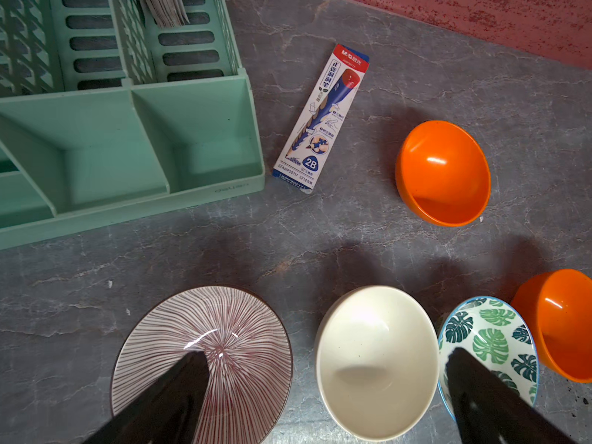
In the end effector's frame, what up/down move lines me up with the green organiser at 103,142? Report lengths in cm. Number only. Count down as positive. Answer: -4.7
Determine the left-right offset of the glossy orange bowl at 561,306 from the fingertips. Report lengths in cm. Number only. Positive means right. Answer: +29.7
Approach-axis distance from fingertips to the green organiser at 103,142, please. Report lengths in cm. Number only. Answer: 15.8
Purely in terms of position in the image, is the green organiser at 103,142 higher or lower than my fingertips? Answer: higher
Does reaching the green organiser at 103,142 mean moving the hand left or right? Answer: left
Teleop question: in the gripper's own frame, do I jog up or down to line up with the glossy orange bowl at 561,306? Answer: down
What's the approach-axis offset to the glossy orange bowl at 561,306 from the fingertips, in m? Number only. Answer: 0.171
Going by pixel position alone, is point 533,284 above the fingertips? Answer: yes
